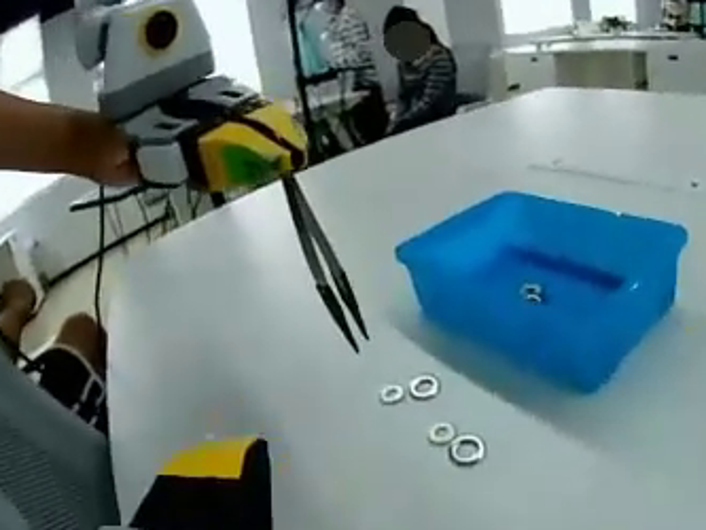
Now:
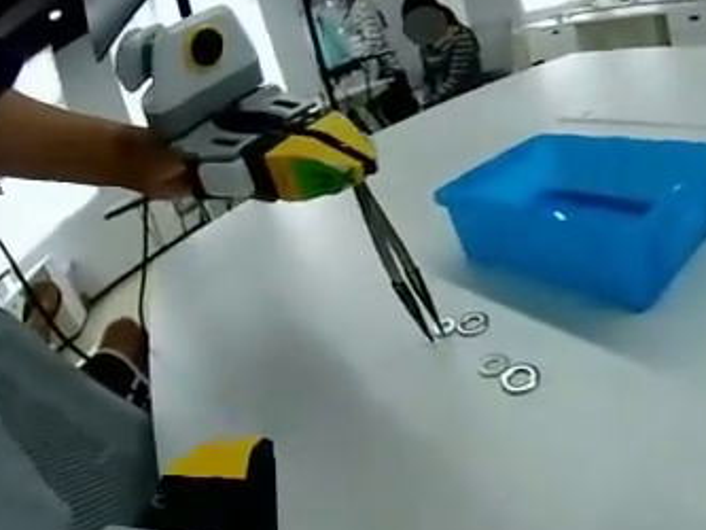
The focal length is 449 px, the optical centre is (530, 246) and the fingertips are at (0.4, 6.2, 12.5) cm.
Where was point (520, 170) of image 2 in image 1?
[483, 230]
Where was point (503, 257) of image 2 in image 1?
[459, 323]
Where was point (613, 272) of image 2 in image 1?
[566, 350]
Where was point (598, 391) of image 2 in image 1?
[545, 469]
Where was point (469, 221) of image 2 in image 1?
[428, 282]
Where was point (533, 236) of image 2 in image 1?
[490, 307]
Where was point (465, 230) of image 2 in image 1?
[423, 290]
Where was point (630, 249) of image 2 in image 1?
[584, 336]
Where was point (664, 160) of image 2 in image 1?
[627, 235]
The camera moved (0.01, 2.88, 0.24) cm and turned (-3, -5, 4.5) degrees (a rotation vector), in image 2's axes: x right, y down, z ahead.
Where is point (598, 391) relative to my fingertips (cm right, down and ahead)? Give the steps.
Match in image 1: (545, 469)
Lens distortion: too large to triangulate
Depth by eye ~ 19.3 cm
Right of the camera ~ 3.1 cm
Down from the camera ~ 6.5 cm
From the fingertips = (right, down, depth) - fingertips = (3.1, 6.5, 19.3) - (0.4, 6.2, 12.5) = (2.7, 0.3, 6.8) cm
If I closed now, would that point be between the fingertips? no
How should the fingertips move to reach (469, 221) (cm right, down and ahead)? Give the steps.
Match in image 1: (428, 282)
Lens distortion: small
Without the rotation = (428, 282) rotated by (3, 5, -4.5) degrees = (471, 264)
Disparity in y = 264 - 221 = 43 px
Pixels from centre = 264 - 246 = 18 px
Depth = (focal length * move down - pixels from centre * move ahead) / disparity = (449 * 2.88 - 18 * 0.24) / 43 = (1293.12 - 4.32) / 43 = 1288.8 / 43 = 30.0 cm
Right of the camera = (x - centre x) * depth / focal length = (469 - 530) * 30.0 / 449 = -4.1 cm
Down from the camera = (y - centre y) * depth / focal length = (221 - 246) * 30.0 / 449 = -1.7 cm
From the fingertips = (right, down, depth) - fingertips = (-4.1, -1.7, 30.0) - (0.4, 6.2, 12.5) = (-4.5, -7.9, 17.5) cm
If I closed now, would that point be between the fingertips? no
